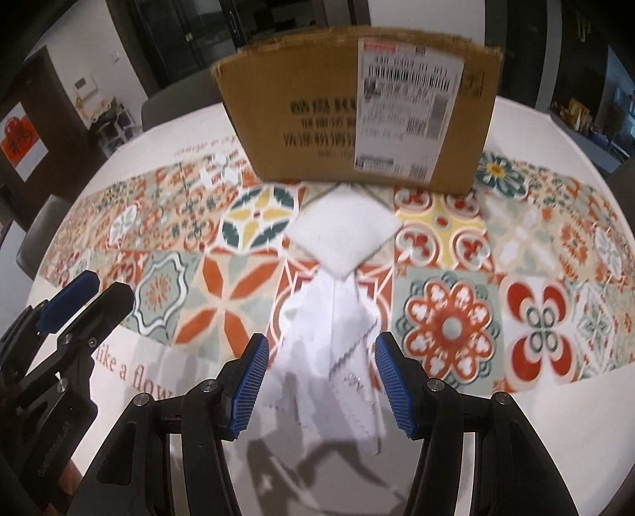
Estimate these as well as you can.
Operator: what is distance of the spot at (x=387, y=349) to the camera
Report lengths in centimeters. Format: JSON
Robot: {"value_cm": 10.4}
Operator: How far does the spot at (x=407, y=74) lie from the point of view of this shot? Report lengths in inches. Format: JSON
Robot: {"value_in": 4.7}
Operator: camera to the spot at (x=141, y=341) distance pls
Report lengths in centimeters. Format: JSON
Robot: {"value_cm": 19.0}
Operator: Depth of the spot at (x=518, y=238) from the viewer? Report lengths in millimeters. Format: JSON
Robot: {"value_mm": 177}
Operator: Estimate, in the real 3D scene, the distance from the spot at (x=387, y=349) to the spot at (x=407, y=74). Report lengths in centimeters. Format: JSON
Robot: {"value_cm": 17.6}
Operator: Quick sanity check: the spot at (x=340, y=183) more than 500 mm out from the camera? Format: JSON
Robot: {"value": false}
